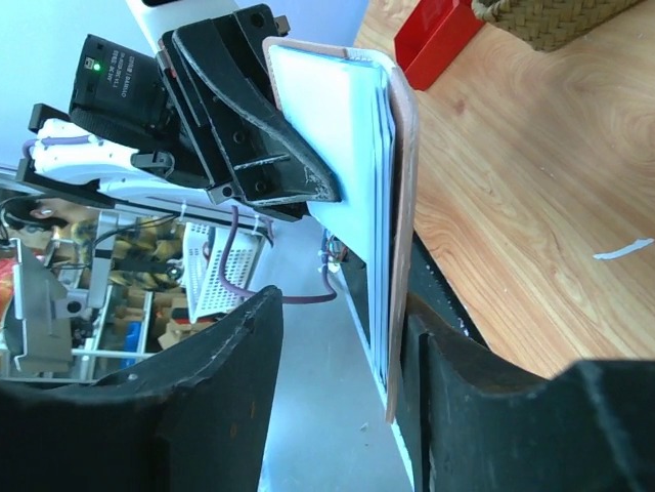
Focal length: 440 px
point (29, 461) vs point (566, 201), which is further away point (566, 201)
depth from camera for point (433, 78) 42.8 centimeters
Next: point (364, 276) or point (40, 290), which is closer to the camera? point (364, 276)
